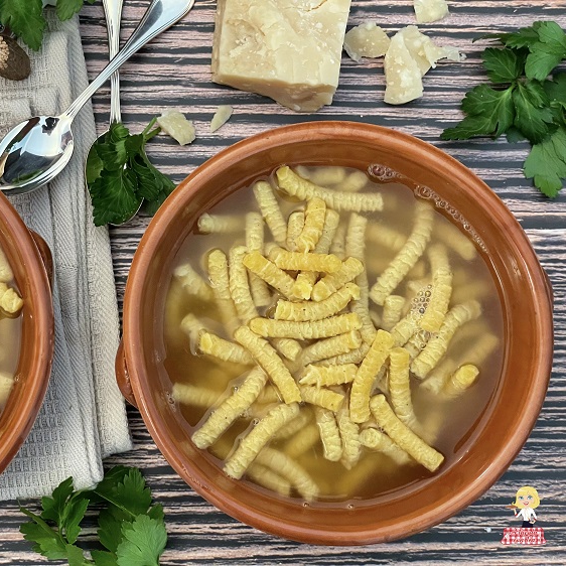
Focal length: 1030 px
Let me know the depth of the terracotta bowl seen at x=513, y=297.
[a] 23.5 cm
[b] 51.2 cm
b
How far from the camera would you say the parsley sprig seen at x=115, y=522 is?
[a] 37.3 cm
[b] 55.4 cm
b
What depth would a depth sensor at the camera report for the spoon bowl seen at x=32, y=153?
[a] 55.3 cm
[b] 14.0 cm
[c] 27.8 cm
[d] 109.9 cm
a
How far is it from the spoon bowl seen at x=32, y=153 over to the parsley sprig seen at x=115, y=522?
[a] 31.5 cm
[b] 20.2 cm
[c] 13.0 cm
b
